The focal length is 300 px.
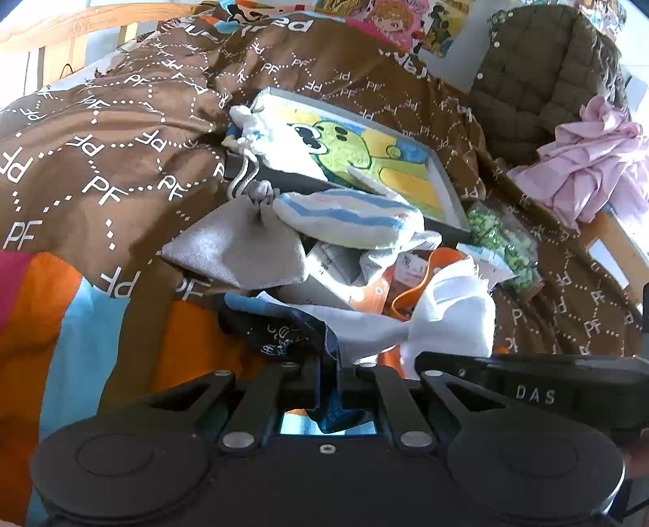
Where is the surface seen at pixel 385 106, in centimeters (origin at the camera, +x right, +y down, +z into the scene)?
(12.6, -37.9, 58.1)

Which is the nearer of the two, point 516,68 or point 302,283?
point 302,283

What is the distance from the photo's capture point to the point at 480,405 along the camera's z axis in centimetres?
7.4

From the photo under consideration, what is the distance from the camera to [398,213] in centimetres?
23.4

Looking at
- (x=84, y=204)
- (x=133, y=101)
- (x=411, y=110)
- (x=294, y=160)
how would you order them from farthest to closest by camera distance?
(x=411, y=110), (x=294, y=160), (x=133, y=101), (x=84, y=204)

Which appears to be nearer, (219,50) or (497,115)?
(219,50)

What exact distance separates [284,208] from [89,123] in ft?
0.674

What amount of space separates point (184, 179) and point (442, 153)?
19.31 inches

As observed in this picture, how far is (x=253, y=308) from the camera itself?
0.527 feet

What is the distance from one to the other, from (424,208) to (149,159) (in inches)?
15.83

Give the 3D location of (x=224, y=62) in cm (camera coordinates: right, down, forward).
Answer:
(-20.9, -43.5, 46.8)

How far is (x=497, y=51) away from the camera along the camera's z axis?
0.650m

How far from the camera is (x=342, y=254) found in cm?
24.6

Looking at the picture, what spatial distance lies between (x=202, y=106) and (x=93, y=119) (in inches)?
7.69

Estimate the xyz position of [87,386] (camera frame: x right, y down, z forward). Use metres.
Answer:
(-0.140, 0.063, 0.127)

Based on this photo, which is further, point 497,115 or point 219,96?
point 497,115

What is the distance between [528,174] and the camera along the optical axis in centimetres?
57.6

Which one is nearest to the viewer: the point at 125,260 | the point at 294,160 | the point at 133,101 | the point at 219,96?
the point at 125,260

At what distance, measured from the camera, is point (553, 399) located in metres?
0.092

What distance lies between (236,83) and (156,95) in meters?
0.232

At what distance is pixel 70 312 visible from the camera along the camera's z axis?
0.465 feet

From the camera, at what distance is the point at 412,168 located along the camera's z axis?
0.542m

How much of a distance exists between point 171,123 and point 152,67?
8.64 inches
